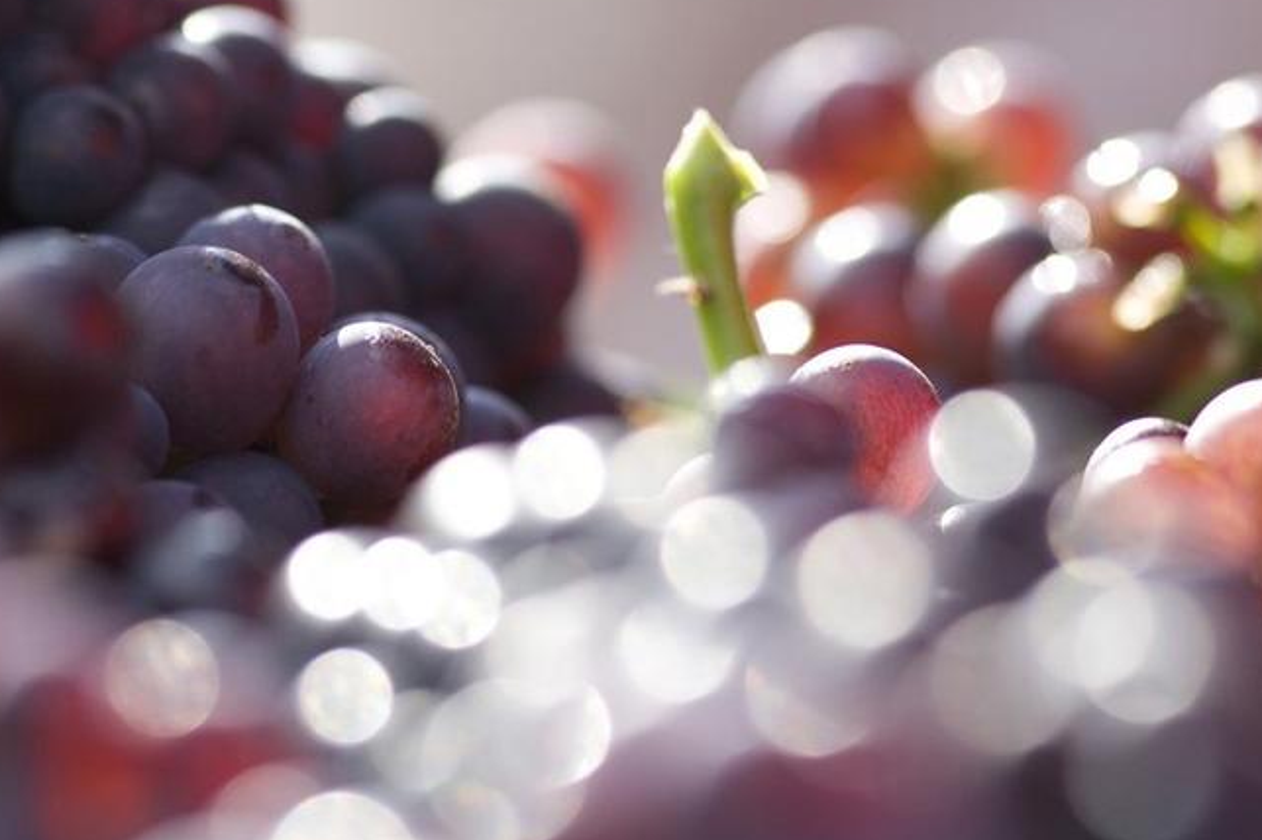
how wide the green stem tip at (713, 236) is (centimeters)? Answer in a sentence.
It's about 0.5 cm across.
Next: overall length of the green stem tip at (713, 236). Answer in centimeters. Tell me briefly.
About 2.2 cm, I think.
